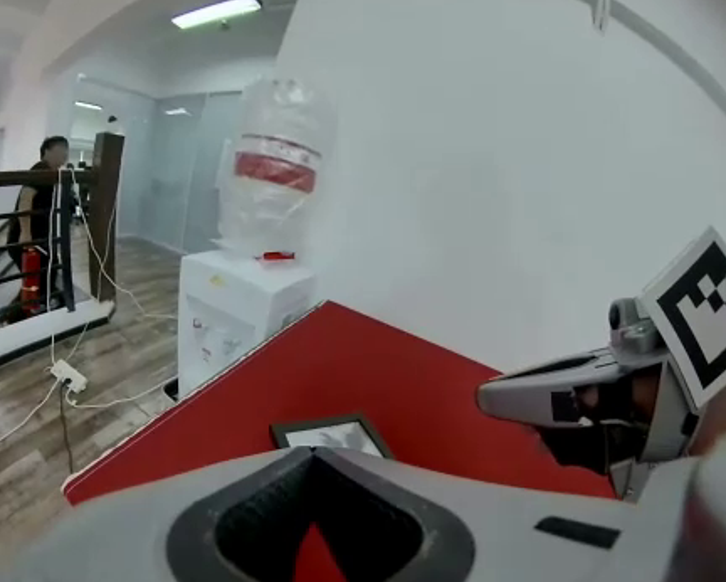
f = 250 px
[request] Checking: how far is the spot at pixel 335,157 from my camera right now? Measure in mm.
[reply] 768mm
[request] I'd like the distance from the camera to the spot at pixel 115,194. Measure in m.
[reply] 1.145m
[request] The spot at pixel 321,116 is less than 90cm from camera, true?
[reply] yes
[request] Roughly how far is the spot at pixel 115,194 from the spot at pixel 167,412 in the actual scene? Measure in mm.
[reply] 1821mm
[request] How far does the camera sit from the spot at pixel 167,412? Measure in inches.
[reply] 9.2in
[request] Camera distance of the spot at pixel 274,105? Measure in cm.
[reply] 48.5cm
